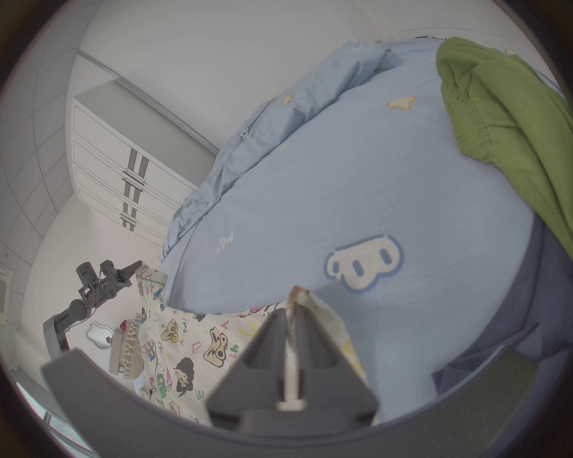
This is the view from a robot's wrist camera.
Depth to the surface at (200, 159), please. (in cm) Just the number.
123.8
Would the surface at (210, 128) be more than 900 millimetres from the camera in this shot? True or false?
True.
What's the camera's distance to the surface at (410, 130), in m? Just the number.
0.108
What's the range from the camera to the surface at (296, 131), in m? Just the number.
0.320
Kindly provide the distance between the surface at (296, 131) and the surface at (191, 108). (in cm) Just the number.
138.3
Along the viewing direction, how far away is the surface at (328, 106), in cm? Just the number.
27.7
